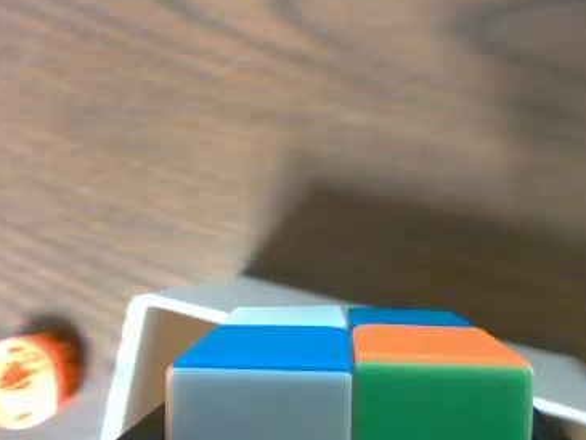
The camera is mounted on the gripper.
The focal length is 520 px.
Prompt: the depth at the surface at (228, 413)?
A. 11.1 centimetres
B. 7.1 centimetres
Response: B

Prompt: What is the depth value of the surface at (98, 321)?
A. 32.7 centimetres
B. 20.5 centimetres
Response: A

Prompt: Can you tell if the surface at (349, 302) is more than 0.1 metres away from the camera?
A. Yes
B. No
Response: A

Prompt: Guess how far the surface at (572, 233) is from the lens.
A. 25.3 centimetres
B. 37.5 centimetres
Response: A

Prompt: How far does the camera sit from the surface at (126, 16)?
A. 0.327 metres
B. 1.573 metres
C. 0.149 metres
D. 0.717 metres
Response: A

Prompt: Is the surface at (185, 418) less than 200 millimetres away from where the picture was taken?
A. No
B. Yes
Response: B

